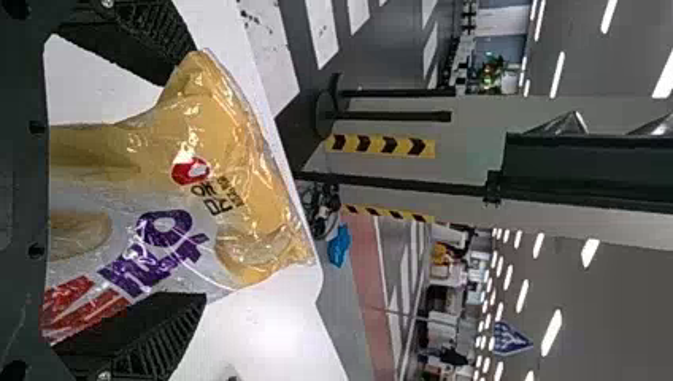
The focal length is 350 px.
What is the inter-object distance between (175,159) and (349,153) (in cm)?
238.3

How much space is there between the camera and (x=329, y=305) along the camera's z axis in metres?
3.033

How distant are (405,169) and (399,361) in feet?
19.272

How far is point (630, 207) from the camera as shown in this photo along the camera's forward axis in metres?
1.267

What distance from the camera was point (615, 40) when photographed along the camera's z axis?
4.550 m

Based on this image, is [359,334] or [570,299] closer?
[359,334]

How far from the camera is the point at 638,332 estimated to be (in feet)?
11.458

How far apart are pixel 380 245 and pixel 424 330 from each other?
274.75 inches

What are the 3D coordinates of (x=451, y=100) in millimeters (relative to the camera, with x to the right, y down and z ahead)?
(926, -712, 2770)

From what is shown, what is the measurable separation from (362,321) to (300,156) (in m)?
2.694

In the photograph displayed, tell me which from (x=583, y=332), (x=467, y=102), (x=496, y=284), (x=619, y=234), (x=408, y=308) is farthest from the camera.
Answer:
(x=496, y=284)

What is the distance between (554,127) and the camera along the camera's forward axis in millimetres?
1477

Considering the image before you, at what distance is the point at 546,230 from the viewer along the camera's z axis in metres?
2.366

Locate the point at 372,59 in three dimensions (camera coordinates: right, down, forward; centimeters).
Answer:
(35.9, -130.8, 346.8)

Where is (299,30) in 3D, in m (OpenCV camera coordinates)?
(-0.226, -0.955, 2.070)

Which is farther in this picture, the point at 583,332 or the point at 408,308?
the point at 408,308

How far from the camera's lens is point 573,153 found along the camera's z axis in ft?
4.413

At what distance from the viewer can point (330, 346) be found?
1.028m

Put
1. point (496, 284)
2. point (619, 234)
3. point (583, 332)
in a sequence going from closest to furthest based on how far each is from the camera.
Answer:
point (619, 234), point (583, 332), point (496, 284)

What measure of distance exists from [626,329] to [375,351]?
3011 millimetres

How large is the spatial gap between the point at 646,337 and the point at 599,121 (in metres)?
2.570

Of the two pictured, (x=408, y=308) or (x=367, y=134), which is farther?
(x=408, y=308)

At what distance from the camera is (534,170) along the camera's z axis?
4.617 feet
